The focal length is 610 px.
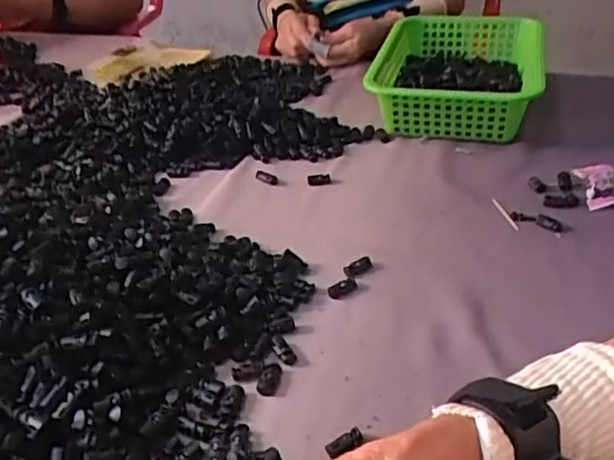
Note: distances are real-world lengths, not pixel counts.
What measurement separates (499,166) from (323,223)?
0.238 m

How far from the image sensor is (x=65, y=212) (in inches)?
23.74

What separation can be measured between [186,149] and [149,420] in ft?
1.434

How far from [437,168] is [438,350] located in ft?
1.024

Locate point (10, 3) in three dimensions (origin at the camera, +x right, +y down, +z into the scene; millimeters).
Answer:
(-574, -440, 1215)

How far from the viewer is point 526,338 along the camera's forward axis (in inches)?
20.03

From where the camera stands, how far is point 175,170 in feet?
2.603

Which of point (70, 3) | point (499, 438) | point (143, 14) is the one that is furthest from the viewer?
point (143, 14)

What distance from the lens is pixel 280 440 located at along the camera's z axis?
448 millimetres

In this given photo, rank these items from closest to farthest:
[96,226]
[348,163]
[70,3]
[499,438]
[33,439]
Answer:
[499,438] → [33,439] → [96,226] → [348,163] → [70,3]

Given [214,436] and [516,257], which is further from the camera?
[516,257]

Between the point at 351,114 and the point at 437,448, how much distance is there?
751 mm

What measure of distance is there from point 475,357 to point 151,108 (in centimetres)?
56.0

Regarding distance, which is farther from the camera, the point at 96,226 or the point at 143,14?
the point at 143,14

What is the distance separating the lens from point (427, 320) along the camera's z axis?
53.2 cm

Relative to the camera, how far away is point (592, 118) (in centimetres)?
81.3

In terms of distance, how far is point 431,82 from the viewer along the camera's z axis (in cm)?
83.6

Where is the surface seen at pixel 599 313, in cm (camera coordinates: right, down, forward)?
(25.4, 7.3, 52.4)

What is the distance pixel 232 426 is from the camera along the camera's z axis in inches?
17.97

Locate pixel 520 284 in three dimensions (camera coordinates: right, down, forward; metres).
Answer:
(0.199, 0.051, 0.565)

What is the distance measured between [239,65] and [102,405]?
27.45 inches

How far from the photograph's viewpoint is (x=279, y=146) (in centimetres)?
79.8

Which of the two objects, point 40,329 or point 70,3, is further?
point 70,3
